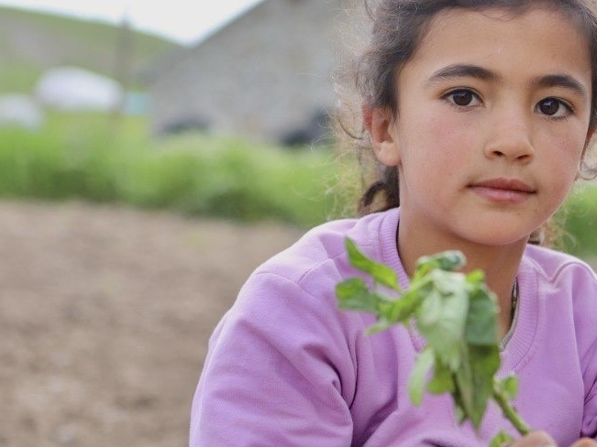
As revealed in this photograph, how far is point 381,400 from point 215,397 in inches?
9.7

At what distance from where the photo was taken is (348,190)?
2.36 meters

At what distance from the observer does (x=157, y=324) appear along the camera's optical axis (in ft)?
18.5

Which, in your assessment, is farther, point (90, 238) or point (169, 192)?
point (169, 192)

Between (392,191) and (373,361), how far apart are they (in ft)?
1.60

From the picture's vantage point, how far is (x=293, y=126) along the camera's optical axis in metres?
19.2

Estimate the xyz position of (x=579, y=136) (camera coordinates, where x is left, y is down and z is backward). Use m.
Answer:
(-0.40, -0.12, -1.66)

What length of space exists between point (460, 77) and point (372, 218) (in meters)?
0.31

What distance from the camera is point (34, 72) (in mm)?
49997

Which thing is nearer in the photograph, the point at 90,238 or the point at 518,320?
the point at 518,320

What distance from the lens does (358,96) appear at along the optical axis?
6.55 feet

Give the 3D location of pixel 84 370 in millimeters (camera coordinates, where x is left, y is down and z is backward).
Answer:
(879, 606, -4861)

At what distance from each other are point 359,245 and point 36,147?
8.68m

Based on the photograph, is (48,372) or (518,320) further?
(48,372)

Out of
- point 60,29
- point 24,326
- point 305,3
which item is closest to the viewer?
point 24,326

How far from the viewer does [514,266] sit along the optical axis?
1.77m

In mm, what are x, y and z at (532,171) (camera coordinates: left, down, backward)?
(-318, -70, -1600)

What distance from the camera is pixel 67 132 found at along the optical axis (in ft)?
34.6

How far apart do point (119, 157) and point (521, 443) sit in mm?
9238

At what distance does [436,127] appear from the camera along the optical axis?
1627 mm

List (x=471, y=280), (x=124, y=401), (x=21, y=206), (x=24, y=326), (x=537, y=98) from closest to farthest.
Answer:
(x=471, y=280), (x=537, y=98), (x=124, y=401), (x=24, y=326), (x=21, y=206)

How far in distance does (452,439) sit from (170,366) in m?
3.47

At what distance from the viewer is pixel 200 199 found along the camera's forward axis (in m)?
9.75
